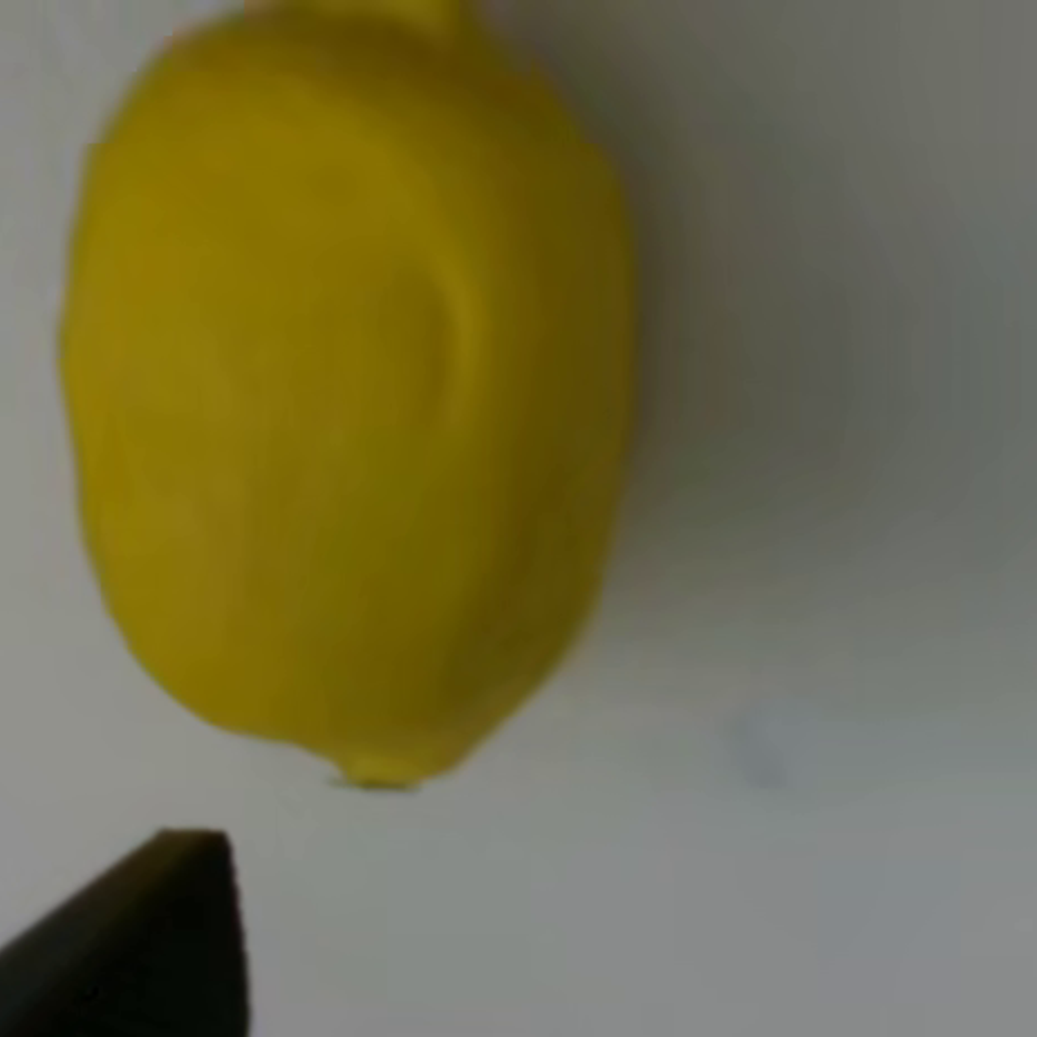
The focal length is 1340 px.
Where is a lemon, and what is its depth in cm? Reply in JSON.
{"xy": [350, 406], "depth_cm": 13.1}
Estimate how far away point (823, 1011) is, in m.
0.22
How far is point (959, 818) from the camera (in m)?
0.21
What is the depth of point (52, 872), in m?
0.21
